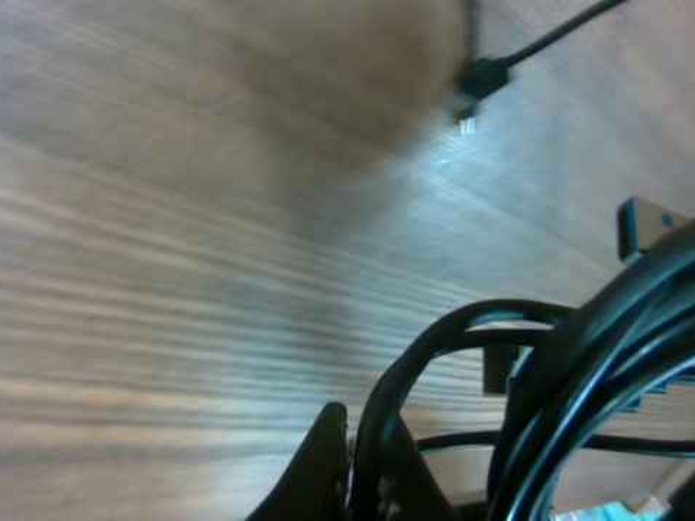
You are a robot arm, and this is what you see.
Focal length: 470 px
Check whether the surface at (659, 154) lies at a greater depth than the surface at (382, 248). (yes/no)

Yes.

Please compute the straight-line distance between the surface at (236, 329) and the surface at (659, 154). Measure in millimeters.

254 millimetres.

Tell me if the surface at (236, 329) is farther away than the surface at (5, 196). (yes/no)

Yes.

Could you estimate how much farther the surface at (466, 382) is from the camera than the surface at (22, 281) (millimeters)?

152 millimetres.

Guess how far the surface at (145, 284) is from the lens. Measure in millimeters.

183 millimetres.

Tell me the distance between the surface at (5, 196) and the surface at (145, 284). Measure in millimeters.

54 millimetres.

